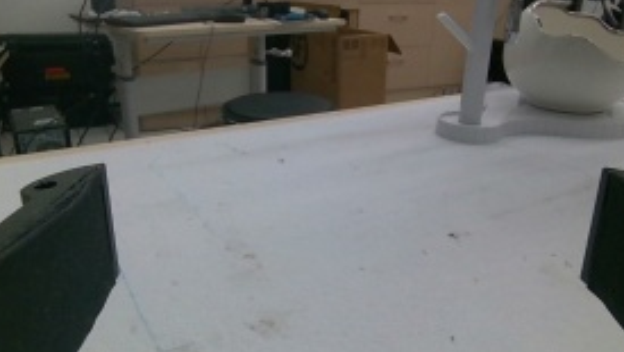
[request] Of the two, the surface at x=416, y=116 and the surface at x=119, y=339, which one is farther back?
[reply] surface at x=416, y=116
